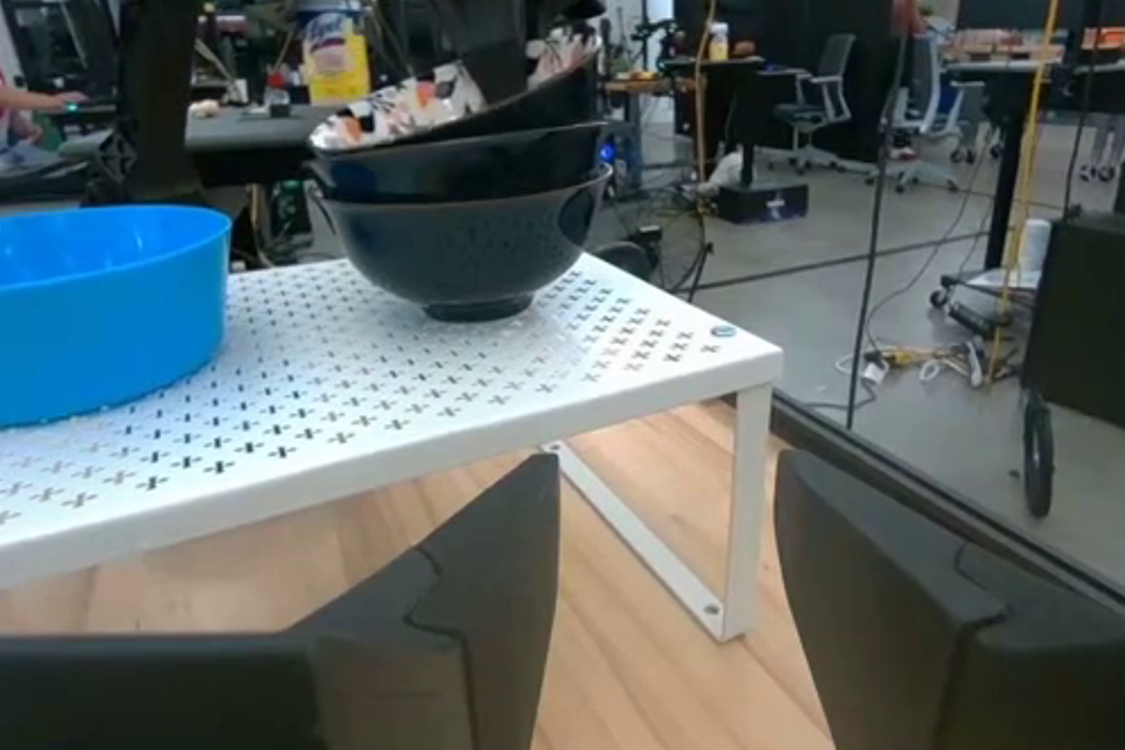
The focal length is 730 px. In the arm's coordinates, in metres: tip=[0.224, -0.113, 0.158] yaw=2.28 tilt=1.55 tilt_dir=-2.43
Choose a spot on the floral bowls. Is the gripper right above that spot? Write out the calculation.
Floral bowls: pixel (448, 172)
Spot straight below the gripper: (670, 696)
Offset right in the picture ≈ -0.064 m
Offset up in the picture ≈ 0.156 m
Picture right, in the arm's axes = (cos(yaw), sin(yaw)) = (cos(2.28), sin(2.28)) = (-0.651, 0.759)
Picture up, in the arm's axes = (-sin(yaw), cos(yaw)) = (-0.759, -0.651)
Move = offset right × picture right + offset up × picture up = -0.064 × (-0.651, 0.759) + 0.156 × (-0.759, -0.651) = (-0.077, -0.150) m
Target = tip + move = (0.224, -0.113) + (-0.077, -0.150) = (0.147, -0.263) m
Length of the move = √((-0.077)² + (-0.150)²) = 0.169 m
Lined up (within 0.02 m)? 0.169 ≥ 0.02, so no
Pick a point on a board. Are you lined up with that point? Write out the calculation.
Board: pixel (452, 407)
Spot straight below the gripper: (670, 696)
Offset right in the picture ≈ -0.060 m
Offset up in the picture ≈ 0.113 m
Picture right, in the arm's axes = (cos(yaw), sin(yaw)) = (cos(2.28), sin(2.28)) = (-0.651, 0.759)
Picture up, in the arm's axes = (-sin(yaw), cos(yaw)) = (-0.759, -0.651)
Move = offset right × picture right + offset up × picture up = -0.060 × (-0.651, 0.759) + 0.113 × (-0.759, -0.651) = (-0.047, -0.119) m
Target = tip + move = (0.224, -0.113) + (-0.047, -0.119) = (0.177, -0.232) m
Length of the move = √((-0.047)² + (-0.119)²) = 0.128 m
Lined up (within 0.02 m)? 0.128 ≥ 0.02, so no
